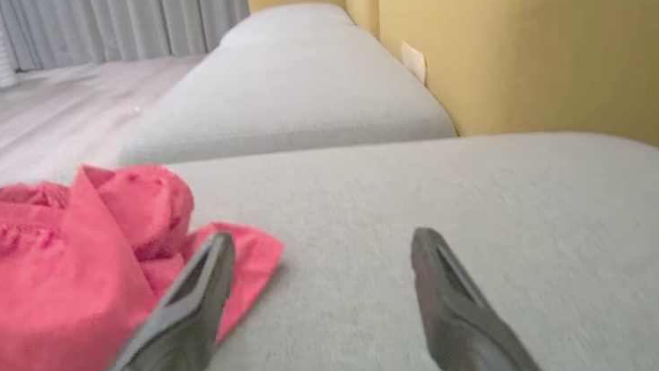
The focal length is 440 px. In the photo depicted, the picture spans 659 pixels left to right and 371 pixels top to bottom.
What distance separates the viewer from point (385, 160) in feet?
1.420

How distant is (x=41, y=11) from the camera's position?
3.550 metres

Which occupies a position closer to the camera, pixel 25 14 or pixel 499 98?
pixel 499 98

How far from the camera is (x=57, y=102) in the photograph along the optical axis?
252.6 cm

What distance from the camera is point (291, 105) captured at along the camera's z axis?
731mm

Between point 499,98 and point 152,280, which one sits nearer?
point 152,280

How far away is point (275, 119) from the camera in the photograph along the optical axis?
0.700 meters

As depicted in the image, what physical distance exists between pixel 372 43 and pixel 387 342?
3.648ft

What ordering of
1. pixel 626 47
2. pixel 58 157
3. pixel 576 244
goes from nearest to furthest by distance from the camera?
1. pixel 576 244
2. pixel 626 47
3. pixel 58 157

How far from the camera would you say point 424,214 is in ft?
1.089

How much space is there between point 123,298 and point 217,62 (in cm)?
102.2

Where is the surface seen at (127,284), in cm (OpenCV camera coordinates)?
(-8.3, 4.1, 17.6)

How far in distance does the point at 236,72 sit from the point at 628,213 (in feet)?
2.602

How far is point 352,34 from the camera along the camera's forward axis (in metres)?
1.374

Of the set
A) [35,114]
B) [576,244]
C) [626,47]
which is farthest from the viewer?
[35,114]

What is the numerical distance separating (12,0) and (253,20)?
8.630ft

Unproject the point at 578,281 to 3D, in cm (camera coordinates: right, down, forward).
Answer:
(14.6, 5.7, 25.8)

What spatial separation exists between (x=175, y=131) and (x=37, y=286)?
0.533 metres

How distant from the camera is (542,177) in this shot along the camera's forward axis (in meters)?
0.382

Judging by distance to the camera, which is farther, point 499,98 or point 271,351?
point 499,98

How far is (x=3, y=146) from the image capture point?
6.074ft

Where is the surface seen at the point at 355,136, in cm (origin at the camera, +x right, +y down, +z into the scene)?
(3.9, -7.4, 67.8)

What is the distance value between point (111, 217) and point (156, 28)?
3.953m
